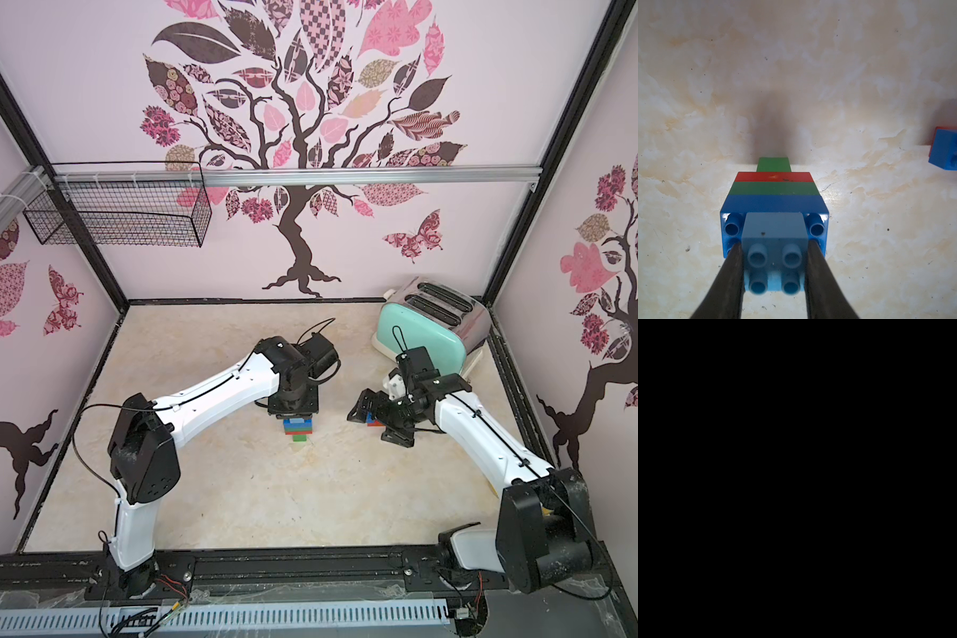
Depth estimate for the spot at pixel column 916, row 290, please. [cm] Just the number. 28.0
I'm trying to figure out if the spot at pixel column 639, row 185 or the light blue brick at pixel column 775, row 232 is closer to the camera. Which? light blue brick at pixel column 775, row 232
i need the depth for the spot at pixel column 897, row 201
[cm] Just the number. 23.2
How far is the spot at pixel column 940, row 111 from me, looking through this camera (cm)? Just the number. 20.6
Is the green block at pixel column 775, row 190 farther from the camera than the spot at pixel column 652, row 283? no
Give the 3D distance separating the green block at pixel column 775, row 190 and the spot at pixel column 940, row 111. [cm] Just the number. 19.2
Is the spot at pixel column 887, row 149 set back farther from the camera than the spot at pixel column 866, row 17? yes
